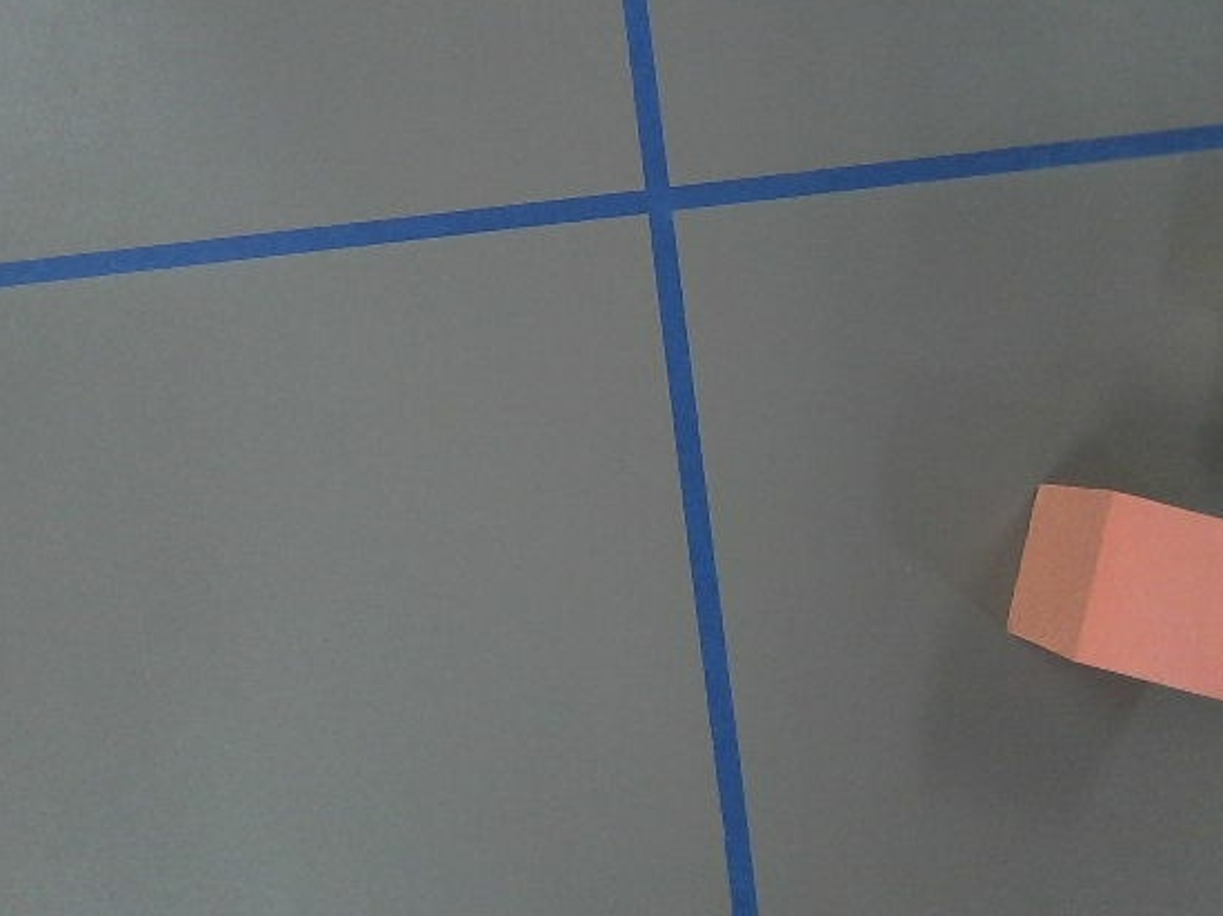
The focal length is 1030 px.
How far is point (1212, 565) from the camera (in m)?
0.35
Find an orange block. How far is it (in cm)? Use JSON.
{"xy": [1146, 594], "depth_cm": 34.6}
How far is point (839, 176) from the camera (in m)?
0.42
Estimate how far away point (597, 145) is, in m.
0.43
